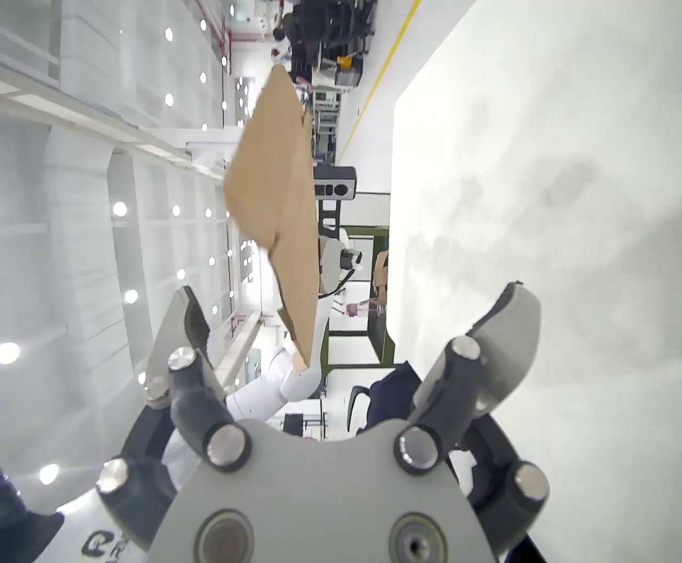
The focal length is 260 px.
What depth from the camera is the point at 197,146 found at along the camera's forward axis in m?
4.735

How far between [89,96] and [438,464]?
16.517 feet

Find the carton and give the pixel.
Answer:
(278, 191)

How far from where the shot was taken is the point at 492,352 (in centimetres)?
7.4

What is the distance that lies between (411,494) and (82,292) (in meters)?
5.324

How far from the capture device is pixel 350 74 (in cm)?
332.6

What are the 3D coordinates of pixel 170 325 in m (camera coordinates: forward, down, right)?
(0.094, 0.021, -0.060)

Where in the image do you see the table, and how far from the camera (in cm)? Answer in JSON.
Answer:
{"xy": [533, 159], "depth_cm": 23.3}

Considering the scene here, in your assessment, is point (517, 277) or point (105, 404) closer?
point (517, 277)

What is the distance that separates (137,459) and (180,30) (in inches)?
276.80

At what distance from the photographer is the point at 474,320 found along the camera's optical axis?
334 mm

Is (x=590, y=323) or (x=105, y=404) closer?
(x=590, y=323)

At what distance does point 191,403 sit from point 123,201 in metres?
5.835

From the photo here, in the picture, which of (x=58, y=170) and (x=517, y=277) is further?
(x=58, y=170)

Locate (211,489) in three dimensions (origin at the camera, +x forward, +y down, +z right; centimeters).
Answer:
(5.0, 4.6, -2.4)

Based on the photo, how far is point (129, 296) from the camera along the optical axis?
448.1cm

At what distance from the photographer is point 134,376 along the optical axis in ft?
14.530

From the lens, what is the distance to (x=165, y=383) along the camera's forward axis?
0.078 meters

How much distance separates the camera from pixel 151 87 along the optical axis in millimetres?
4093
